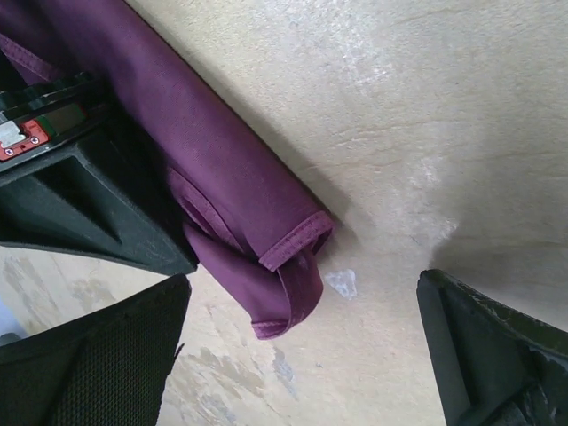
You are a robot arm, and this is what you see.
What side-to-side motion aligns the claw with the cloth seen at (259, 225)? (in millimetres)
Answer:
Left: 20 millimetres
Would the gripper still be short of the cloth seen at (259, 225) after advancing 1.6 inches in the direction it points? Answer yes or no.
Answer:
No
